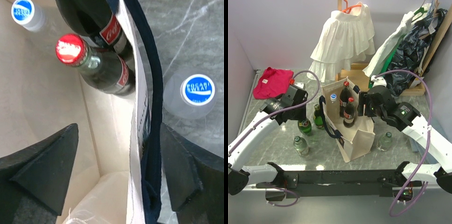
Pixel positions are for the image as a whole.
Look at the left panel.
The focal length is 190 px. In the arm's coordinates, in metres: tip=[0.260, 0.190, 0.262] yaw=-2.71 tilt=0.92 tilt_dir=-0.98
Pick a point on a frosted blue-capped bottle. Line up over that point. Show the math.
Frosted blue-capped bottle: pixel (193, 93)
Going straight down, the gripper lands at: (148, 116)
Offset right in the image ≈ 0.061 m
Offset up in the image ≈ 0.030 m
Image right, in the arm's axes = (cos(yaw), sin(yaw)) = (cos(-2.71), sin(-2.71)) = (-0.908, -0.418)
Image up, in the arm's axes = (-sin(yaw), cos(yaw)) = (0.418, -0.908)
Move = offset right × image right + offset up × image up = 0.061 × (-0.908, -0.418) + 0.030 × (0.418, -0.908) = (-0.043, -0.053) m
New position = tip + move = (0.260, 0.190) + (-0.043, -0.053) = (0.217, 0.137) m
Distance to move = √((-0.043)² + (-0.053)²) = 0.068 m
Lined up before the move (within 0.02 m)? 0.068 ≥ 0.02, so no
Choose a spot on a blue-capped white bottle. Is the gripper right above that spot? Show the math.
Blue-capped white bottle: pixel (25, 12)
Going straight down, the gripper lands at: (148, 116)
Offset right in the image ≈ -0.115 m
Offset up in the image ≈ 0.122 m
Image right, in the arm's axes = (cos(yaw), sin(yaw)) = (cos(-2.71), sin(-2.71)) = (-0.908, -0.418)
Image up, in the arm's axes = (-sin(yaw), cos(yaw)) = (0.418, -0.908)
Move = offset right × image right + offset up × image up = -0.115 × (-0.908, -0.418) + 0.122 × (0.418, -0.908) = (0.155, -0.063) m
New position = tip + move = (0.260, 0.190) + (0.155, -0.063) = (0.415, 0.127) m
Distance to move = √(0.155² + (-0.063)²) = 0.167 m
Lined up (within 0.02 m)? 0.167 ≥ 0.02, so no
